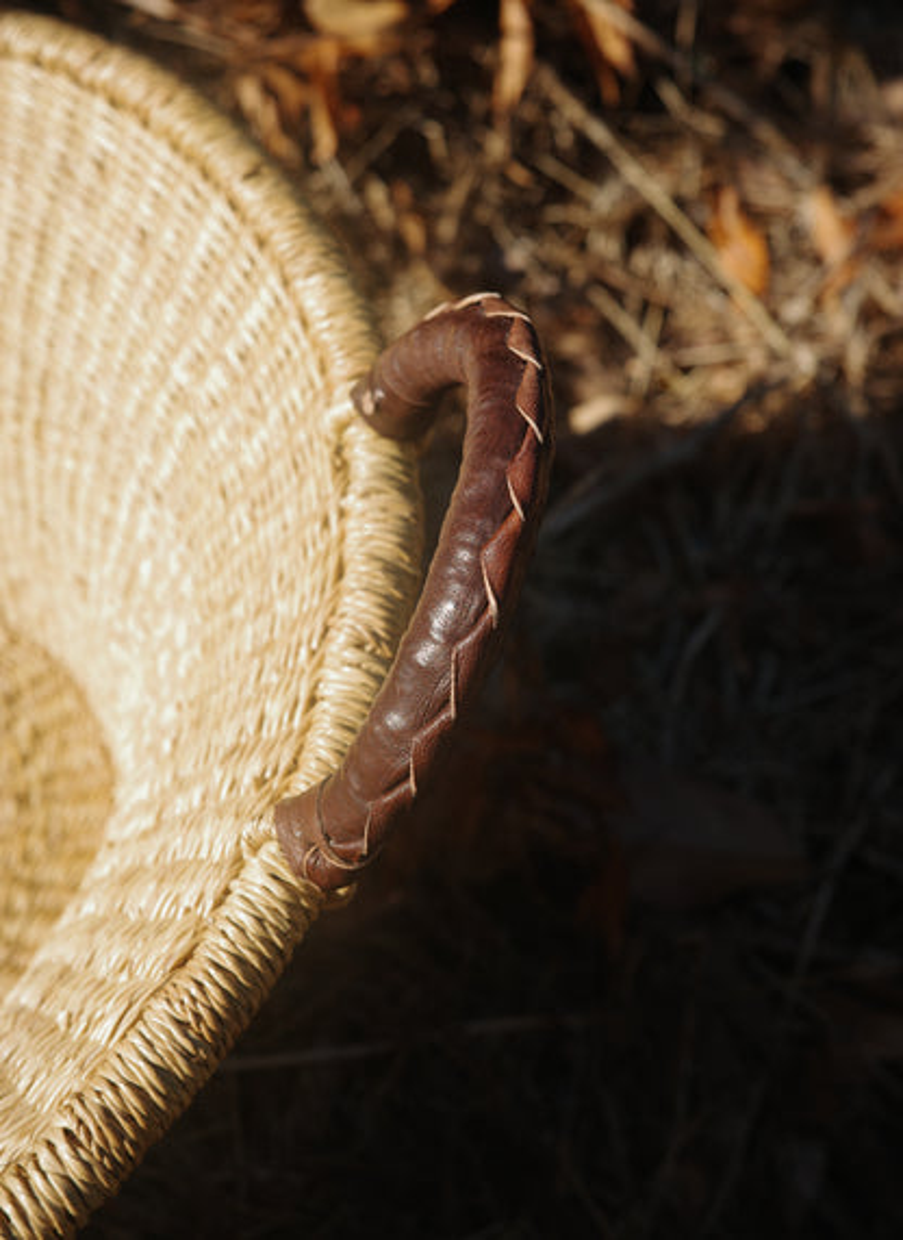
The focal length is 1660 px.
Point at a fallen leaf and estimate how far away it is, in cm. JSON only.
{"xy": [697, 841], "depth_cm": 52.1}
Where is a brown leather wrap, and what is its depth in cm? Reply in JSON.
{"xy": [450, 580], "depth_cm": 33.2}
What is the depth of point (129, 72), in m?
0.422
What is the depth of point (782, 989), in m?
0.520
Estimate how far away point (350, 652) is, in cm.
36.5
